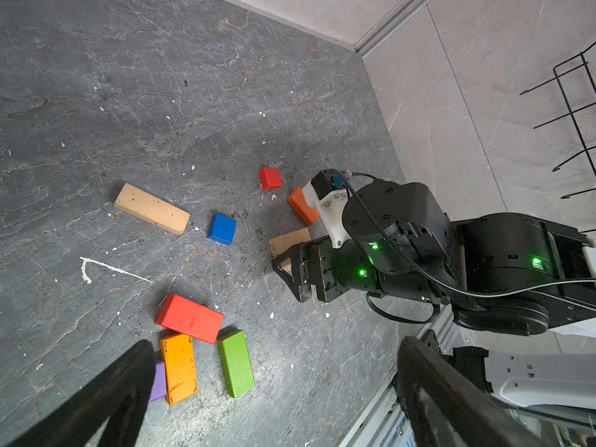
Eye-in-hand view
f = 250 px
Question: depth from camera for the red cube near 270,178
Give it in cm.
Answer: 38.9

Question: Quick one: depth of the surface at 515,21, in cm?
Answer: 57.5

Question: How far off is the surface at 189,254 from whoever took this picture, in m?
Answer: 0.297

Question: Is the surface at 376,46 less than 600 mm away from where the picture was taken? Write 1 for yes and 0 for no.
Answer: 0

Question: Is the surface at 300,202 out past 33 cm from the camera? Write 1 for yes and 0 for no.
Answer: 1

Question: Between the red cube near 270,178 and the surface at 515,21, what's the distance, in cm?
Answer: 65.8

